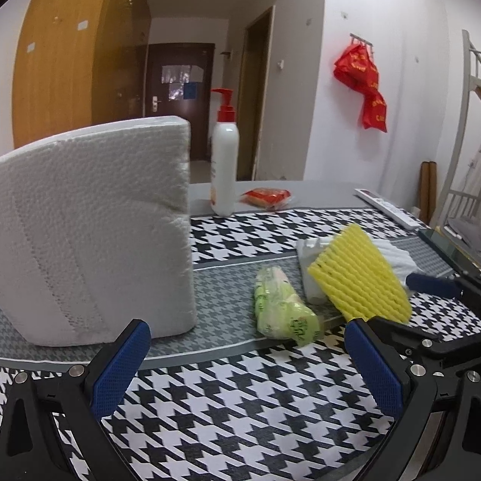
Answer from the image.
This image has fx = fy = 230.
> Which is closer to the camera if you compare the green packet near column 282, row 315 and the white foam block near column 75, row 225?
The white foam block is nearer.
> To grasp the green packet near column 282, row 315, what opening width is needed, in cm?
Roughly 4cm.
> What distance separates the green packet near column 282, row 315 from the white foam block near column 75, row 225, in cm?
~15cm
